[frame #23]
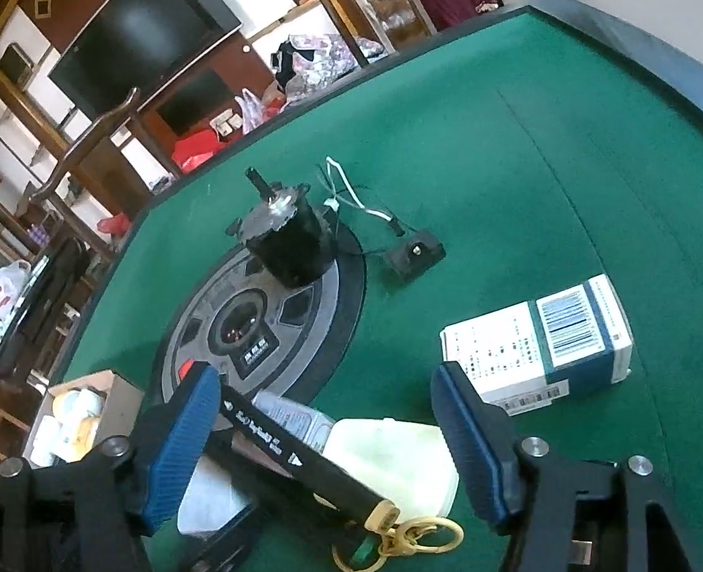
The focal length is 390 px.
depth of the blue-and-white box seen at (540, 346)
approx. 0.132 meters

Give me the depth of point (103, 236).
approx. 2.470 meters

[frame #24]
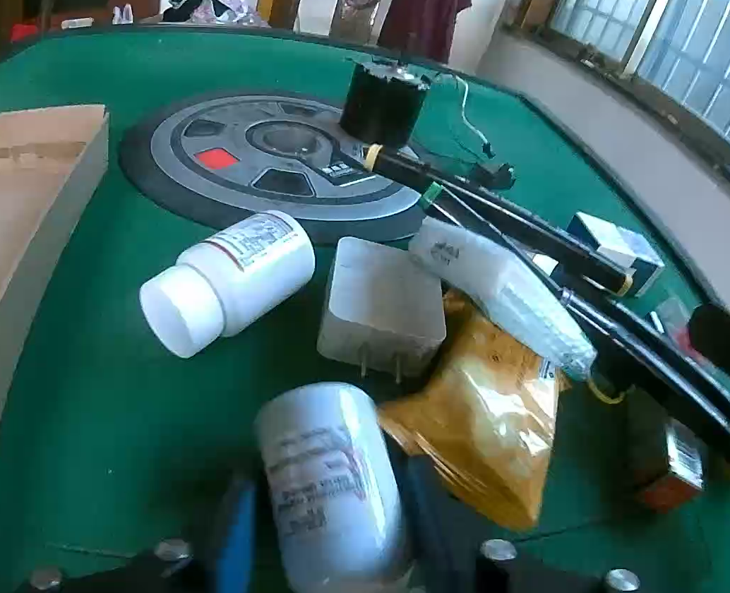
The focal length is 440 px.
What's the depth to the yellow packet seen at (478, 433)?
approx. 0.125 meters

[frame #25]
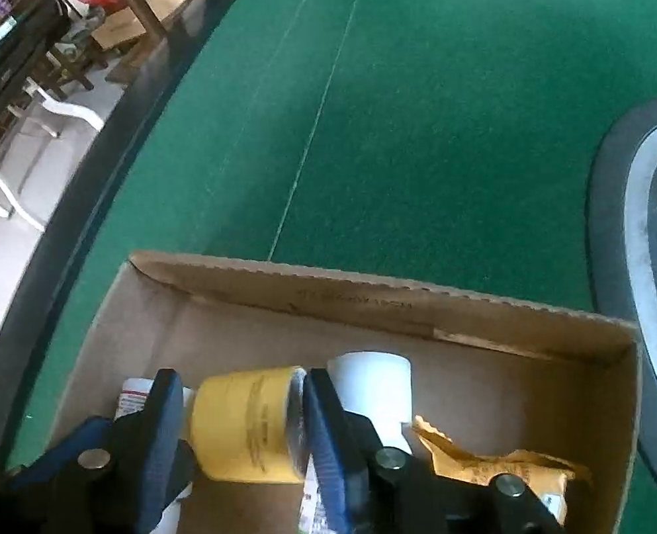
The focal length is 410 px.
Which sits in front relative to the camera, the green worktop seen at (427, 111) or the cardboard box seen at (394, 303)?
the cardboard box

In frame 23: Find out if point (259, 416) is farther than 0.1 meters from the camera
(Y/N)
Y

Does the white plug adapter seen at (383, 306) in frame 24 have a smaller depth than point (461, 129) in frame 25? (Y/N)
Y

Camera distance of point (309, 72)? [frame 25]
approx. 0.238 meters

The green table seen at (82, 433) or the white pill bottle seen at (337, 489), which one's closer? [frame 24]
the white pill bottle

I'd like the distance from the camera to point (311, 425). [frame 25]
approx. 0.103 meters

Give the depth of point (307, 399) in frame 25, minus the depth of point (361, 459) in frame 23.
-0.046 meters

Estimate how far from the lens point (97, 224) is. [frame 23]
approx. 2.324 meters

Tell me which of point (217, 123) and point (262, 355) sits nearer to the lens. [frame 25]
point (262, 355)

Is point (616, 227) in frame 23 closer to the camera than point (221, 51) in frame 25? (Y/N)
Y

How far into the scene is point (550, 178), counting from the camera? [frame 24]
approx. 0.407 meters

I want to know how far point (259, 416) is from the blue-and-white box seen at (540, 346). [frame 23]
approx. 0.123 meters

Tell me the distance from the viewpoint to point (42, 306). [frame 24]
approx. 0.144 meters

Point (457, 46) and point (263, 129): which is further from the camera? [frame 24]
point (457, 46)

